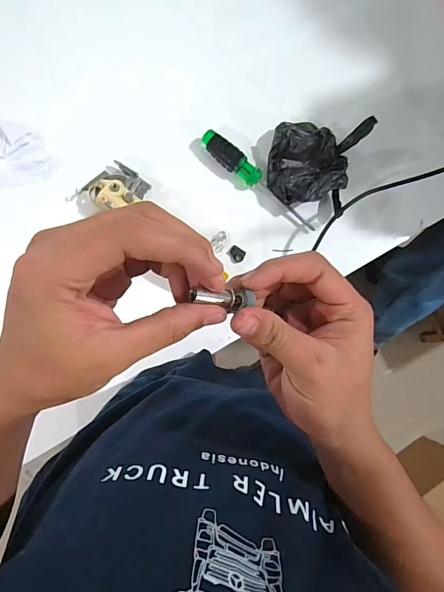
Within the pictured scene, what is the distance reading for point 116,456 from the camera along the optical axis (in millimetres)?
289

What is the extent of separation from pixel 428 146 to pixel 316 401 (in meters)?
0.566

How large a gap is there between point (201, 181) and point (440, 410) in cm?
143.5

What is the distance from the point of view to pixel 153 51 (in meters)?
0.616

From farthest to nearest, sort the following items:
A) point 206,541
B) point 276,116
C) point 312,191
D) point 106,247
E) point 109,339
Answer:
point 276,116 → point 312,191 → point 206,541 → point 109,339 → point 106,247

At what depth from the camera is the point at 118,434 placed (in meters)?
0.332

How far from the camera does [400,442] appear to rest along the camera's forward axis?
59.13 inches

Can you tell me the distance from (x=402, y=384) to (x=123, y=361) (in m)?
1.544

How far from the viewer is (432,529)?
0.995ft

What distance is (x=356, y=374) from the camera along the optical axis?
236 millimetres

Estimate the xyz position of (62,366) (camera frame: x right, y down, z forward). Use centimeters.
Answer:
(-8.1, 3.6, 18.9)

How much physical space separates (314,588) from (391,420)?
1.473 meters

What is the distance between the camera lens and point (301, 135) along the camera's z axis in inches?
22.08

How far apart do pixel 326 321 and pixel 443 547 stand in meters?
0.226

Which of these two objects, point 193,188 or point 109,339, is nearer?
point 109,339

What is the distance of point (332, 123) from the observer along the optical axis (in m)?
0.609

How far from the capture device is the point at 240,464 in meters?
0.291

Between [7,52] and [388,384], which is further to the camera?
[388,384]

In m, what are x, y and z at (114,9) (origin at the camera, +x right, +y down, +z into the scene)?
(-0.178, -0.474, 0.615)

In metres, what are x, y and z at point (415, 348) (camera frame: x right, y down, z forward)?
(0.752, 0.203, 1.440)

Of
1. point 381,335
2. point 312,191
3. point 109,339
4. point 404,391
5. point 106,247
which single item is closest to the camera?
point 106,247

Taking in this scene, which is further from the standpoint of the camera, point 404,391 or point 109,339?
point 404,391

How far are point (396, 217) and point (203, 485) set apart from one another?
52.7 centimetres
